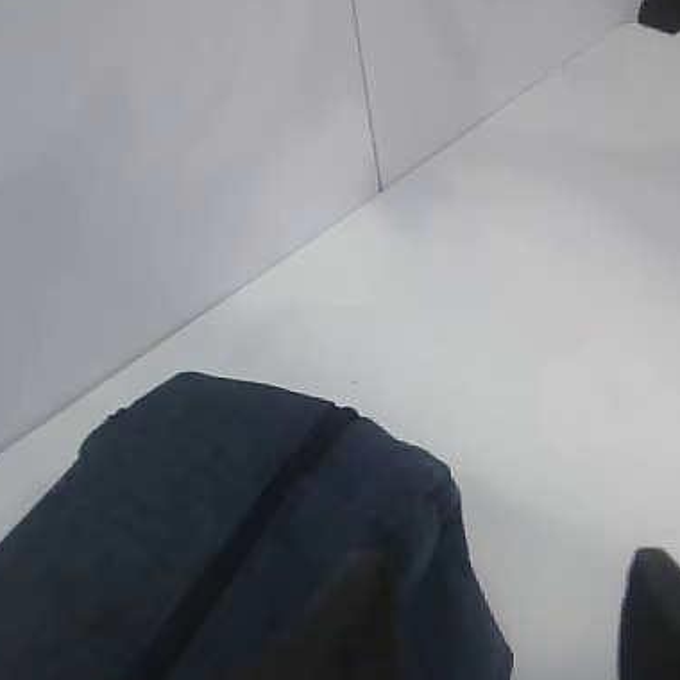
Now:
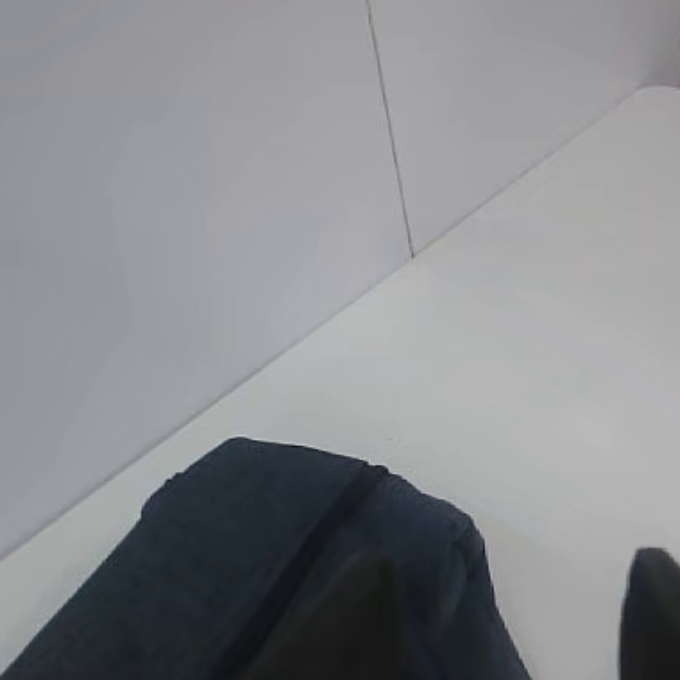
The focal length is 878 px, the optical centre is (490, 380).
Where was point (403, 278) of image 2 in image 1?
[370, 214]
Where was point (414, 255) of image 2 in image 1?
[382, 189]
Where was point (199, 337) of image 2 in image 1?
[148, 266]
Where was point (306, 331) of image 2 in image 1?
[265, 266]
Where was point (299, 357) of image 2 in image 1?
[257, 293]
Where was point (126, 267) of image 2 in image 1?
[66, 184]
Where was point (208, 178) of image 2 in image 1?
[159, 89]
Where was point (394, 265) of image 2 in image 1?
[361, 200]
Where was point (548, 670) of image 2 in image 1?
[520, 625]
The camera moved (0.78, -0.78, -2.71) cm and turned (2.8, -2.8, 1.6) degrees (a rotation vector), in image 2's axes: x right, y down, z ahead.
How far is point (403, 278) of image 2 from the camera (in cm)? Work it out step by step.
Match in image 1: (370, 214)
Lens distortion: small
With the camera's turn undone = (370, 214) rotated by (-2.8, 2.8, -1.6) degrees = (410, 262)
Shift in y = 262 - 278 = -16 px
Pixels from centre = 262 - 380 = -118 px
Depth = (focal length * move down - pixels from centre * move ahead) / shift = (878 * (-0.78) - (-118) * (-2.71)) / (-16) = (-684.84 - 319.78) / (-16) = -1004.62 / (-16) = 62.8 cm
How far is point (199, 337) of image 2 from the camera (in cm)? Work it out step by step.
Match in image 1: (148, 266)
Lens distortion: small
With the camera's turn undone = (148, 266) rotated by (-2.8, 2.8, -1.6) degrees = (196, 320)
Shift in y = 320 - 337 = -17 px
Pixels from centre = 320 - 380 = -60 px
Depth = (focal length * move down - pixels from centre * move ahead) / shift = (878 * (-0.78) - (-60) * (-2.71)) / (-17) = (-684.84 - 162.6) / (-17) = -847.44 / (-17) = 49.8 cm
